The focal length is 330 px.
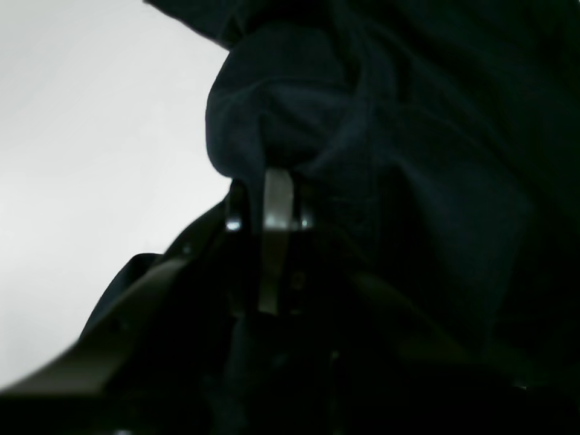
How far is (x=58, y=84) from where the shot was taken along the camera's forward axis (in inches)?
10.01

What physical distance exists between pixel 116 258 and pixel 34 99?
0.149 meters

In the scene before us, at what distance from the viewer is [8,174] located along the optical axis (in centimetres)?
24.4

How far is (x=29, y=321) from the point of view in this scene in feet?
0.780

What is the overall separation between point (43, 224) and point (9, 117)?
3.71 inches

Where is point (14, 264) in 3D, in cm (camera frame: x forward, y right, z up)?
(24.1, -22.0, -3.7)

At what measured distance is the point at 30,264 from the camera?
24.3 centimetres

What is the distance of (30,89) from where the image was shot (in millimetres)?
253

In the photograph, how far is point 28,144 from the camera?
0.813ft

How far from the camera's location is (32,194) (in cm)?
24.5

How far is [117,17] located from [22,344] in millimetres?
271

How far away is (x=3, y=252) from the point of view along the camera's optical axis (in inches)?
9.48

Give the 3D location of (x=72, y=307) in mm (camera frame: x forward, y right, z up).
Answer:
(242, -171, -71)

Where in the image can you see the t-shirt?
[412,151]
